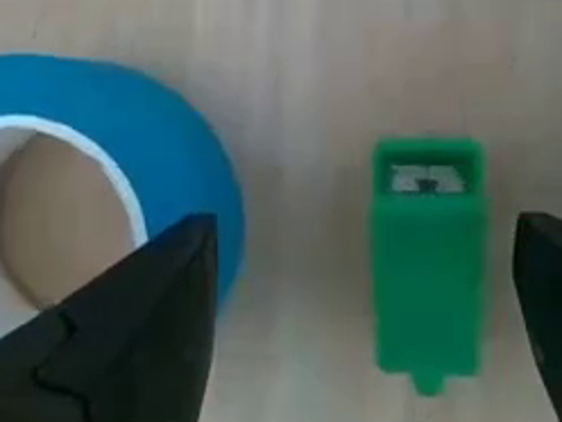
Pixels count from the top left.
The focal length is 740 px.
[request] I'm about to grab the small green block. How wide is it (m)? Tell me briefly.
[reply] A gripper closing on the small green block needs an opening of about 0.016 meters.
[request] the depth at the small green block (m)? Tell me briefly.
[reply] The distance from the camera to the small green block is 0.105 meters.
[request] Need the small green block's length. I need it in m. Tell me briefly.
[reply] Measured end to end, the small green block is approximately 0.040 meters.
